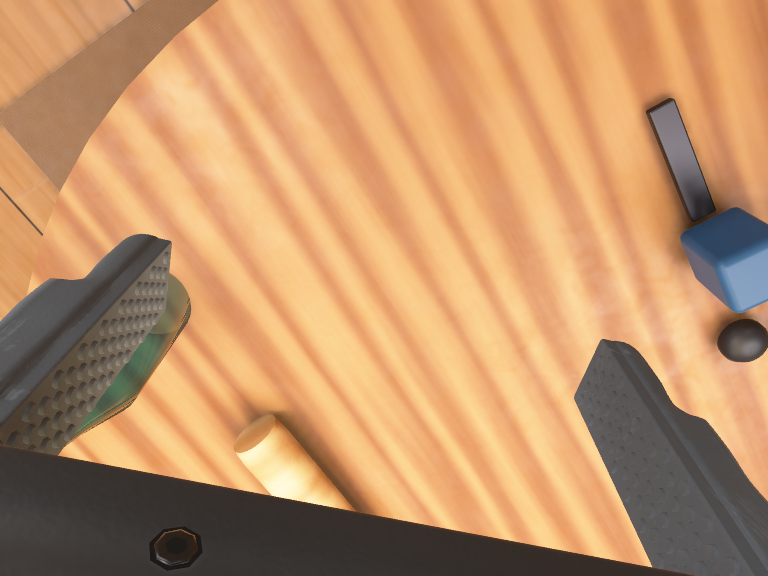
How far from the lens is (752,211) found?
567 millimetres

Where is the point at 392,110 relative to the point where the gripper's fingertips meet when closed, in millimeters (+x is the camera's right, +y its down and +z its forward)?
(7, -169, 377)

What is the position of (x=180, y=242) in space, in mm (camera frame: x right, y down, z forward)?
(-203, -45, 587)

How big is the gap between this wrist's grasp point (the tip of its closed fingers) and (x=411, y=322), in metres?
0.473

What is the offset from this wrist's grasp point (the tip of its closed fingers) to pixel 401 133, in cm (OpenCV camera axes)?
(1.6, -15.1, 38.6)

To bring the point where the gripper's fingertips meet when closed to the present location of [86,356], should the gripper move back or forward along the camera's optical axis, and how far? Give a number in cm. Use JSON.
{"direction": "back", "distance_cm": 5.0}

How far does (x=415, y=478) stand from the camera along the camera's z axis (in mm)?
719

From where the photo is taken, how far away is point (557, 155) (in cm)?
54.6

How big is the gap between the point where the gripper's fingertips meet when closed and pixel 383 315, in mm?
469

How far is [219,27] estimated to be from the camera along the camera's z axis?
1.647 ft

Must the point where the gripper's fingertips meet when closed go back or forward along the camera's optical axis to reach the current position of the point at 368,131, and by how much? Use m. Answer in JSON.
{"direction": "forward", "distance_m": 0.385}

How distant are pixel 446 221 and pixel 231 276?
22.6 cm

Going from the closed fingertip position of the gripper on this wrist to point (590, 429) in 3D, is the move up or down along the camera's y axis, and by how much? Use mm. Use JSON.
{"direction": "down", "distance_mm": 26}

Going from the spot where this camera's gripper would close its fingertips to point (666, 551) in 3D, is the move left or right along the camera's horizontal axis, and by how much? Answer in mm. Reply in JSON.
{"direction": "right", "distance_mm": 52}

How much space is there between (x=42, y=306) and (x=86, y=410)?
21 mm

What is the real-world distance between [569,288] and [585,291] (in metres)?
0.017

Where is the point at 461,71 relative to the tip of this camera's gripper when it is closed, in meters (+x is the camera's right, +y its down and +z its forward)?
(0.068, -0.199, 0.362)

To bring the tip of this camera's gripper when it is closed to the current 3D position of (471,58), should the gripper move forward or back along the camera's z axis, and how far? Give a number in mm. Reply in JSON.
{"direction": "forward", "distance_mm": 357}

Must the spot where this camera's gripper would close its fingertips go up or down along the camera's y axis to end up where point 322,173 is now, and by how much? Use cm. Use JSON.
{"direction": "up", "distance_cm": 11.7}

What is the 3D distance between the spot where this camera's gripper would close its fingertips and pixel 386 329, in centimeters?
47.7
